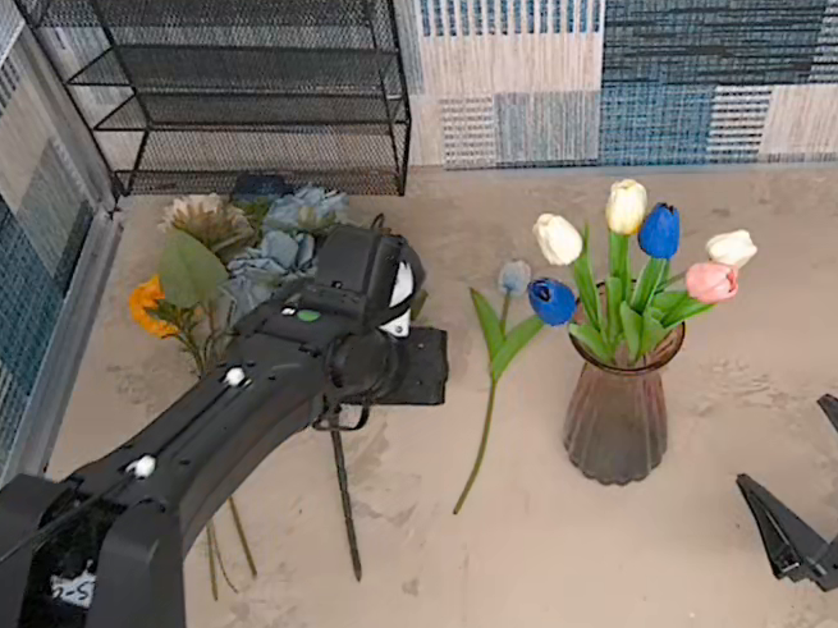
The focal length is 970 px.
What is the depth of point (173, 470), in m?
0.51
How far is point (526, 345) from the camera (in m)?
1.07
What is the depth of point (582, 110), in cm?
121.7
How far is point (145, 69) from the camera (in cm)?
112.7
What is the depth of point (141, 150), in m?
1.15
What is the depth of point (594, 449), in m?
0.93
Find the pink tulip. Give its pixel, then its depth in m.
(706, 283), 0.742 m
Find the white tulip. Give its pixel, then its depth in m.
(732, 247), 0.839 m
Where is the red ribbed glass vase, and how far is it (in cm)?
(614, 432), 92.6 cm
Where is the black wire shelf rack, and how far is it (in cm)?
(189, 41), 112.0 cm
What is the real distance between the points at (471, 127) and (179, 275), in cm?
39.6
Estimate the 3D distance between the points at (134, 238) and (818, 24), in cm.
86.2
